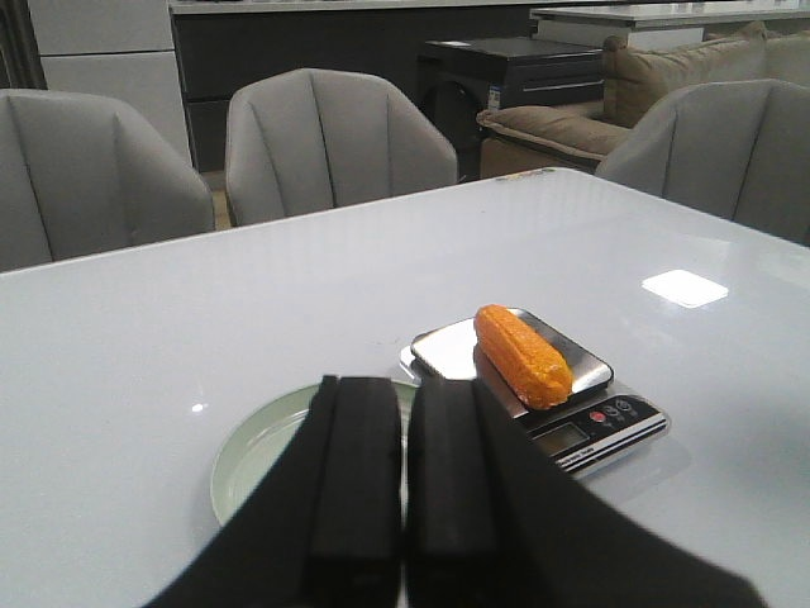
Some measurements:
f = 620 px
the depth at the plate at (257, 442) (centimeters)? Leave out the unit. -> 48.1
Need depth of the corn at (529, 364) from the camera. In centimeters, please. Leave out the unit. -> 47.4
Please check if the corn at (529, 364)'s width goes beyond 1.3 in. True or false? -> true
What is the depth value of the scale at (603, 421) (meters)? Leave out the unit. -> 0.496
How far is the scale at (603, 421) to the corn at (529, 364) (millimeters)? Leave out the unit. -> 82
